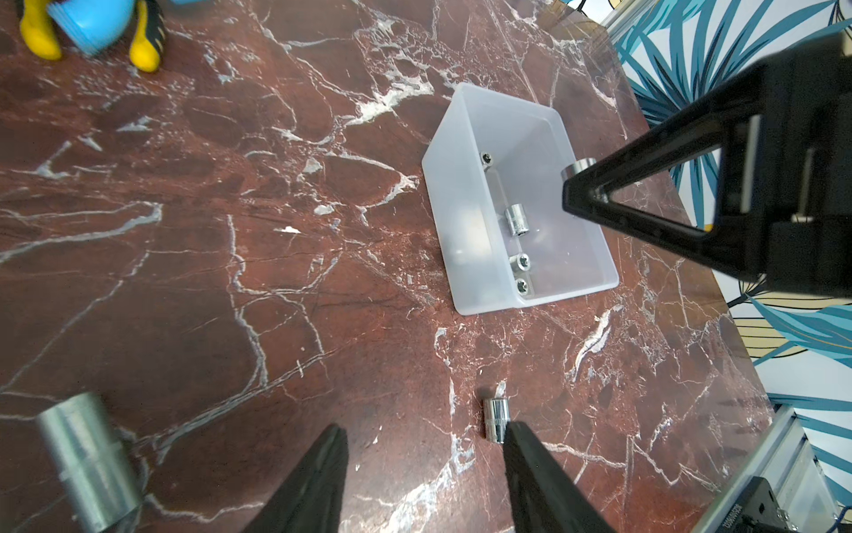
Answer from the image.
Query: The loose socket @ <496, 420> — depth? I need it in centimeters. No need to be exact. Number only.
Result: 20
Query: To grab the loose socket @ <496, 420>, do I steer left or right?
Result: right
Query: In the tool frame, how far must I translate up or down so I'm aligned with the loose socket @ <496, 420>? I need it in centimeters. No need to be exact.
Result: down 9
